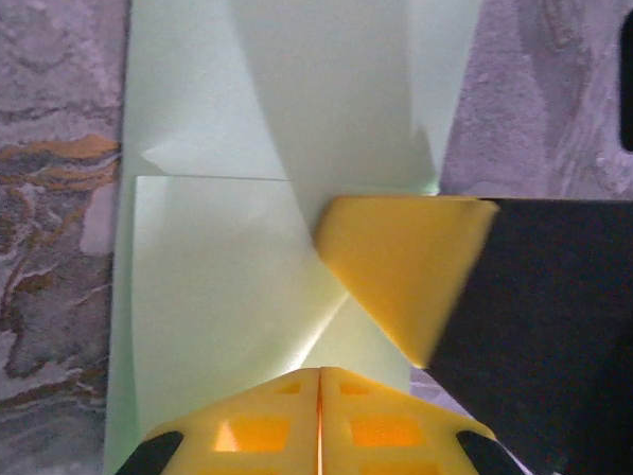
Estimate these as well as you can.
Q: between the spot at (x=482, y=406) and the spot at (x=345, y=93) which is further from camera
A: The spot at (x=345, y=93)
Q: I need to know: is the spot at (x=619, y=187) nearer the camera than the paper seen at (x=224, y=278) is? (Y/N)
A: N
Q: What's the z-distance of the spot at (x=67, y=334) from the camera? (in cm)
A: 7.2 centimetres
